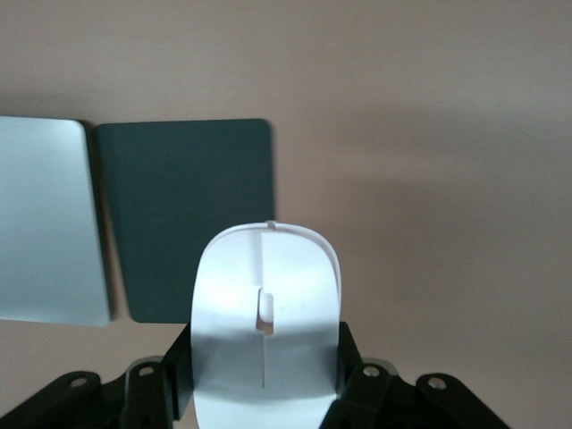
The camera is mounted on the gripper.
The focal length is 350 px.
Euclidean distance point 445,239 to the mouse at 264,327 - 10 inches.
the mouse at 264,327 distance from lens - 5 inches.
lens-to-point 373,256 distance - 13 inches.
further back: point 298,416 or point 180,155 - Point 180,155.
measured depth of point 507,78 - 11 inches.
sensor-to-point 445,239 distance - 13 inches.
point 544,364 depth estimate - 14 inches.
